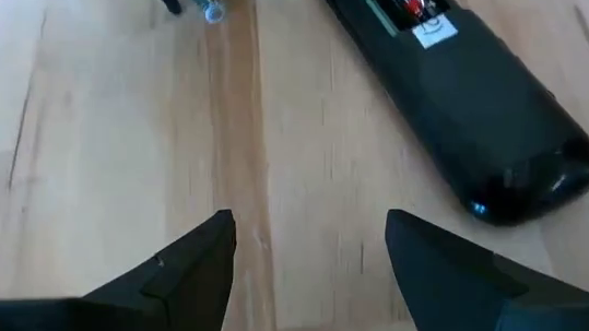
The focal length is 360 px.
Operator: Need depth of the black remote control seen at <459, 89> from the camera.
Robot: Relative to the camera, the black remote control seen at <459, 89> sits at a depth of 11.7cm.
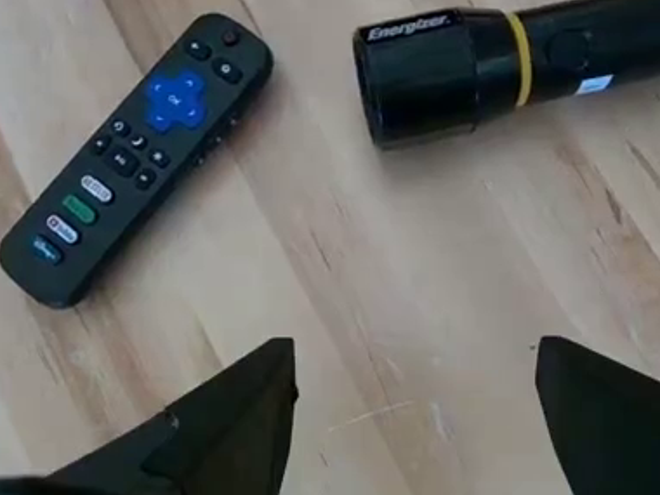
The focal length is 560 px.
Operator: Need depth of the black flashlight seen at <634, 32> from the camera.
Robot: Relative to the camera, the black flashlight seen at <634, 32> sits at a depth of 20.7cm.
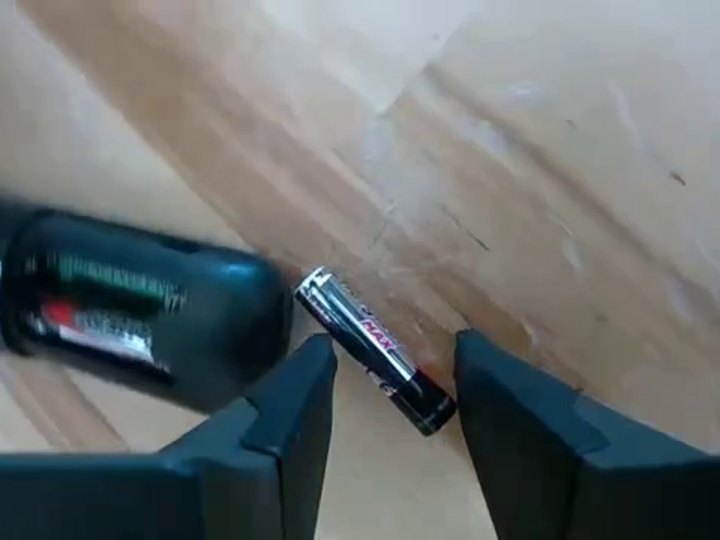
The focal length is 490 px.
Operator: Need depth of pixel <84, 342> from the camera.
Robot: Relative to the camera, pixel <84, 342> sits at a depth of 10.2cm.
